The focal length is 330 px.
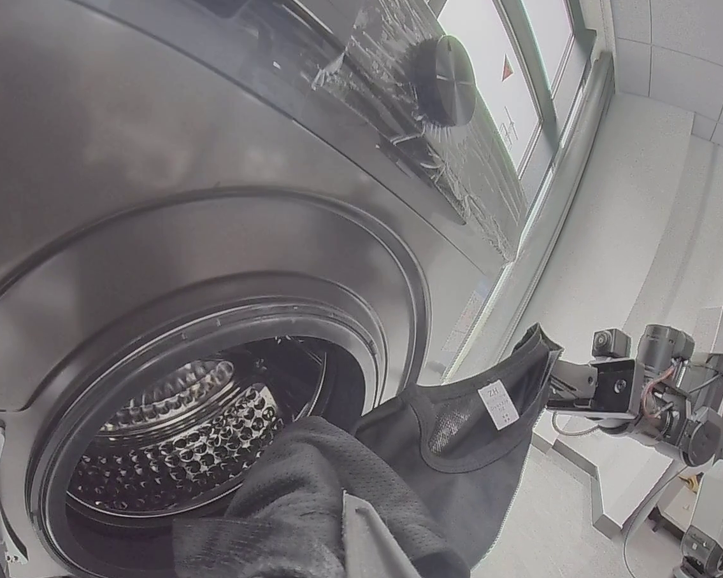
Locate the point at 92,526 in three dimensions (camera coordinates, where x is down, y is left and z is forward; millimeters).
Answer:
(211, 240, 194)

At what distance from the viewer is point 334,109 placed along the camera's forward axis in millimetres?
156

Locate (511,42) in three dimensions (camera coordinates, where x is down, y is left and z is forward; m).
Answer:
(-1.199, -0.737, 1.352)

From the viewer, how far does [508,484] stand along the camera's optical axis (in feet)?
0.668

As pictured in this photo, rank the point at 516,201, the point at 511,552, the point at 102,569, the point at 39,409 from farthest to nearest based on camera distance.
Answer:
1. the point at 511,552
2. the point at 516,201
3. the point at 102,569
4. the point at 39,409

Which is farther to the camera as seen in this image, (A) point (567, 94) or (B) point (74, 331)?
(A) point (567, 94)

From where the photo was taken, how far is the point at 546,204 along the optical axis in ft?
6.471

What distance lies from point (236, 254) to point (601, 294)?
2.414 meters

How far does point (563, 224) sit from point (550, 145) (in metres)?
0.526

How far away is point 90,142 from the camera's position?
0.298ft

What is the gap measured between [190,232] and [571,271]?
2.411 m

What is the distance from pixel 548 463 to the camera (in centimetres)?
197.1

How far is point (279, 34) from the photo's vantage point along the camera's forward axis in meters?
0.120

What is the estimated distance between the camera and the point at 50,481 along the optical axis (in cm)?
11.6

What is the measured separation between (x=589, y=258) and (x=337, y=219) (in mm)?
2368

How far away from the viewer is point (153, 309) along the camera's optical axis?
0.140 m

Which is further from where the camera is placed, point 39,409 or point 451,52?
point 451,52

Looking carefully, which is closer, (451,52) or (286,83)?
(286,83)

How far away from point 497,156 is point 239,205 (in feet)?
0.877

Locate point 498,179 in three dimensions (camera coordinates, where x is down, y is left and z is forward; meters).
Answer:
(-0.113, -0.140, 0.324)

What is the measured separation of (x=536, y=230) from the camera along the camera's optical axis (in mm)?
1993

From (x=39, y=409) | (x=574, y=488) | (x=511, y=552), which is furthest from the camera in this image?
(x=574, y=488)

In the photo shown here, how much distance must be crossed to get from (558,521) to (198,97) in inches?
77.24
